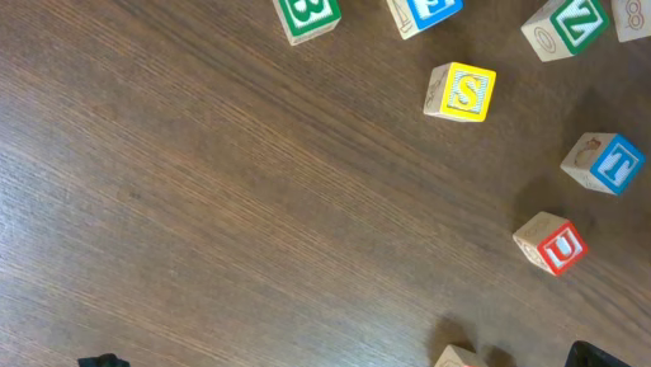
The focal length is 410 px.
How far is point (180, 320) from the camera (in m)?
0.295
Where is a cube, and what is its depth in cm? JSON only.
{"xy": [462, 83], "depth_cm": 24.7}
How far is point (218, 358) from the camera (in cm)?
30.6
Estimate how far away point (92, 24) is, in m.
0.241
